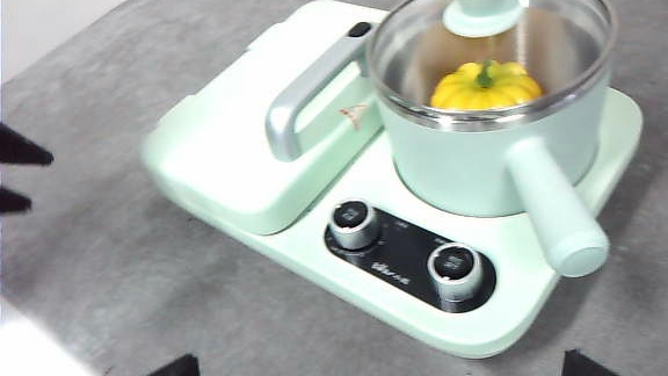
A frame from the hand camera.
From the wrist camera's view, if the gripper slides right, is it moving away from or toward the steamer at 486,164?
(A) toward (B) away from
Answer:
(A)
Which side of centre would the lid at 493,1 appear on in a copy of this photo wrongly mirrored left-to-right once, left or right?
(A) left (B) right
Answer:
(A)
If an object sitting exactly at the photo's centre swapped places with the lid at 493,1, which way would that object move, right or left?
(A) right (B) left
Answer:
(A)
Suppose someone nudged the pumpkin at 486,86 closer to the gripper. In the camera's view, would it shift left or right?
(A) left (B) right
Answer:
(A)
